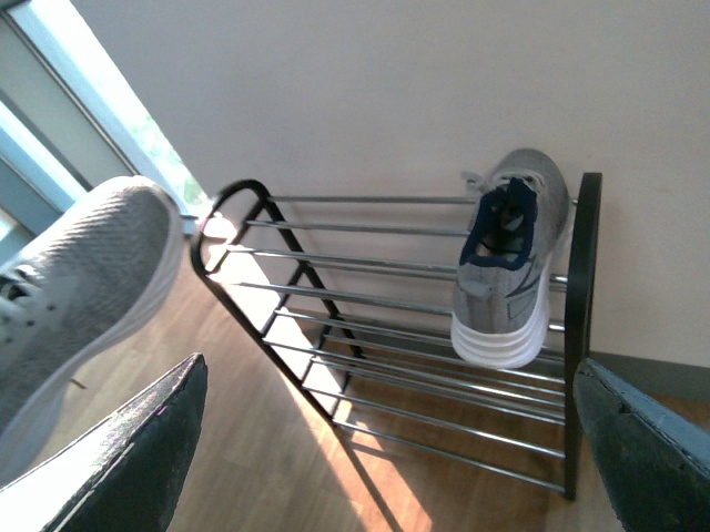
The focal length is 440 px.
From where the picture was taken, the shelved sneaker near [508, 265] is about 13.3 in away.
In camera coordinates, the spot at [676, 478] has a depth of 2.8 in.
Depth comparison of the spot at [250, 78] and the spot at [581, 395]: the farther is the spot at [250, 78].
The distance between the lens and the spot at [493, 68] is 16.7 in.
